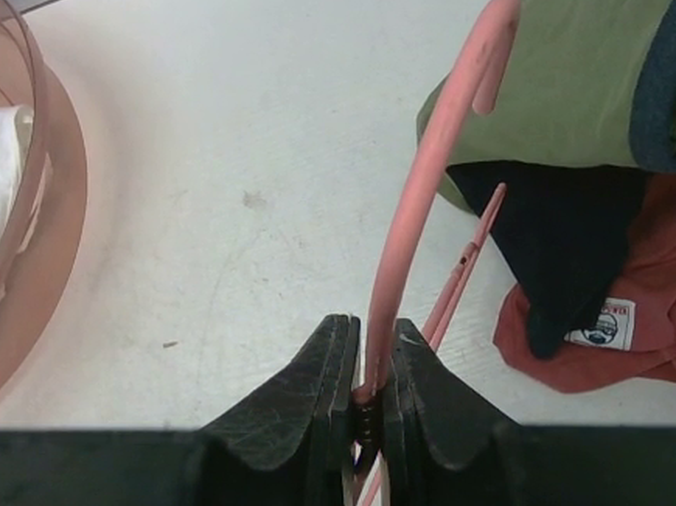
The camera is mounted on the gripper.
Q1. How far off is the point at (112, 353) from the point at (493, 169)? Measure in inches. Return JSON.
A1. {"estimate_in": 12.9}

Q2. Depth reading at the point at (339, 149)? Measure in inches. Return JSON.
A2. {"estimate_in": 19.1}

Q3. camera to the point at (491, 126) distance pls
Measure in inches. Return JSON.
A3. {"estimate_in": 13.2}

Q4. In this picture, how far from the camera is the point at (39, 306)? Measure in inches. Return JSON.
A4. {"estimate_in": 18.4}

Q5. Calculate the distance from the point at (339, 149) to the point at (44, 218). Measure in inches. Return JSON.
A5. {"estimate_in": 8.7}

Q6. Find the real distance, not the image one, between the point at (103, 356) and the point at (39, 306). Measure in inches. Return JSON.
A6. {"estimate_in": 2.5}

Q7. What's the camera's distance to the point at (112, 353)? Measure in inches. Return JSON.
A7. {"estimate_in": 19.5}

